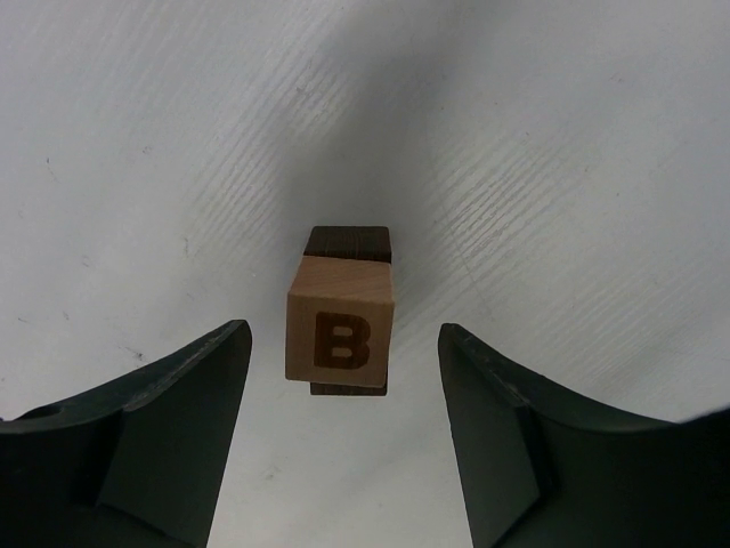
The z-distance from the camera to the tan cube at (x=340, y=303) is 12.2 cm.
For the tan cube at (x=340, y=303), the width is 3.0 cm.
